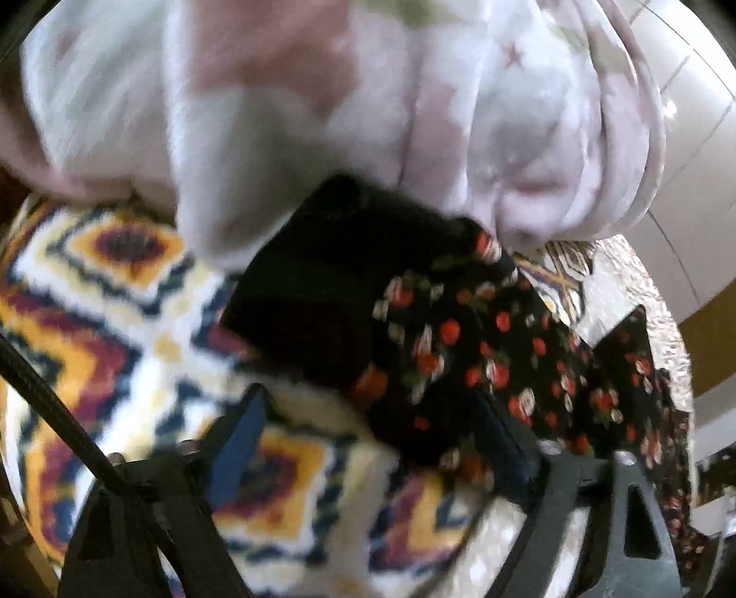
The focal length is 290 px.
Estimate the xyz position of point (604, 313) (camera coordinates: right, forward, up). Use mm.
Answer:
(343, 320, -17)

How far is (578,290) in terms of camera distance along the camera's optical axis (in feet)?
1.037

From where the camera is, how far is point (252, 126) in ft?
0.248

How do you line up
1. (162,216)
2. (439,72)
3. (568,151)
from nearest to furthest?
(439,72)
(568,151)
(162,216)

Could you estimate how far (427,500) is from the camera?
0.117 meters

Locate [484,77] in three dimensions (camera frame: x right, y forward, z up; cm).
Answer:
(4.4, 8.1, 8.5)

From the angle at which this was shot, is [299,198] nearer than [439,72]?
No

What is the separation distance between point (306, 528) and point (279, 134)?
0.149m

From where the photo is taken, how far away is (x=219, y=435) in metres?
0.073

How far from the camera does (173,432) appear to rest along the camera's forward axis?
0.090 metres

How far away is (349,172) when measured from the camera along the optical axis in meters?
0.103

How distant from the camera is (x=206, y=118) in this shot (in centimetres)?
6.4

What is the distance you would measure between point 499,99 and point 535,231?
0.109m

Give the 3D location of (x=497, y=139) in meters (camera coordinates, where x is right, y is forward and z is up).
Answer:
(0.056, 0.105, 0.071)

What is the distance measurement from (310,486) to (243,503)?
0.099 ft

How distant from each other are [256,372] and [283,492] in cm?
5.5

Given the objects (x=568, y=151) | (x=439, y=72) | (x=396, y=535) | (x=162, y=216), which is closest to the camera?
(x=439, y=72)

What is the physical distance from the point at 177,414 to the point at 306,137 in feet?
0.387

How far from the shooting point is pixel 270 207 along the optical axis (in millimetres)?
111

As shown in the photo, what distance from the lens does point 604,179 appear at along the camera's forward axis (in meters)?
0.150

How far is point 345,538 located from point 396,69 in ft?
0.581

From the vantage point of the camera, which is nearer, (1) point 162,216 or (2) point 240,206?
(2) point 240,206

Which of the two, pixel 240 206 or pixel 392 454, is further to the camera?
pixel 392 454
